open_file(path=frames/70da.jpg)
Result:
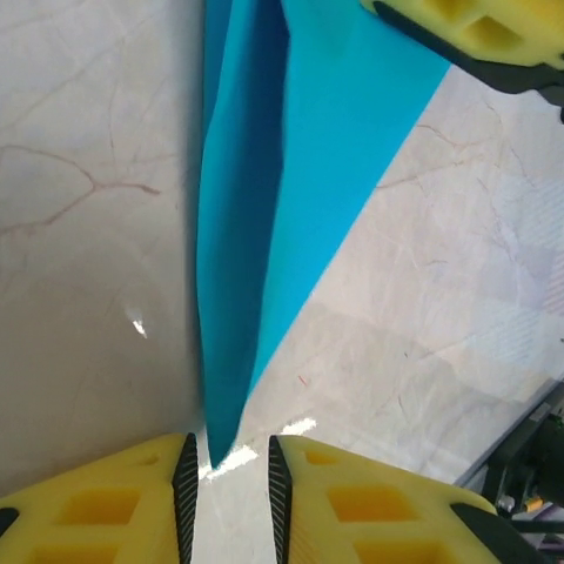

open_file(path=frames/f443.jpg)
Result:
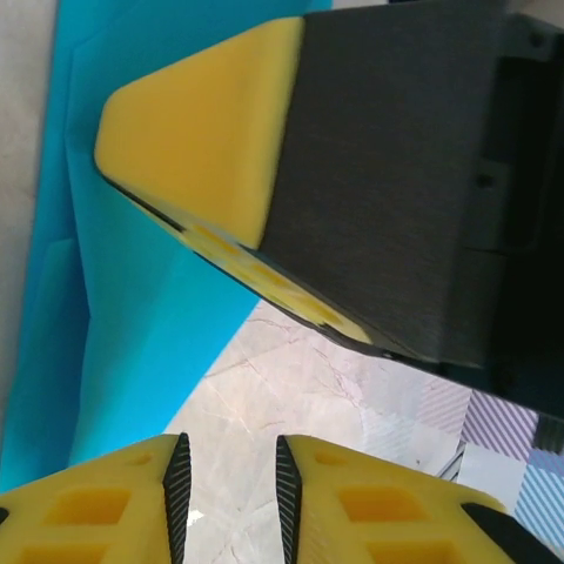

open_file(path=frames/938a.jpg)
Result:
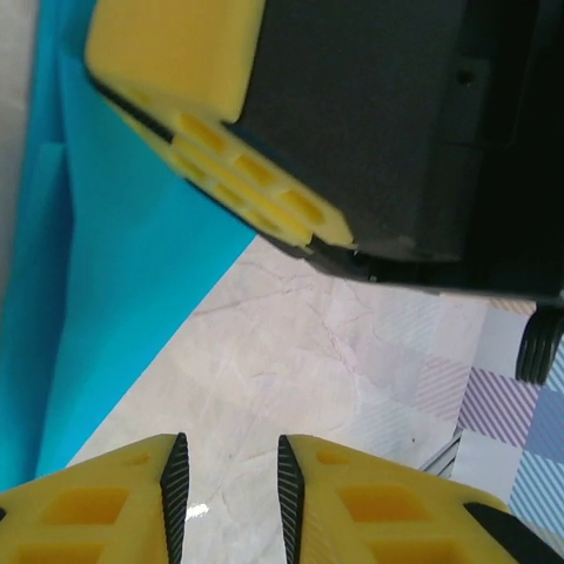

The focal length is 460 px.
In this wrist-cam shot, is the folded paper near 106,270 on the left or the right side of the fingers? left
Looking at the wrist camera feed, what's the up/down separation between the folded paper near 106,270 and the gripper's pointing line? up by 2.4 centimeters
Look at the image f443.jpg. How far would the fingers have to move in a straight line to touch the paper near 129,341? 4.2 centimeters
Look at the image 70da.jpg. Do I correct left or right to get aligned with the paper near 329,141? right
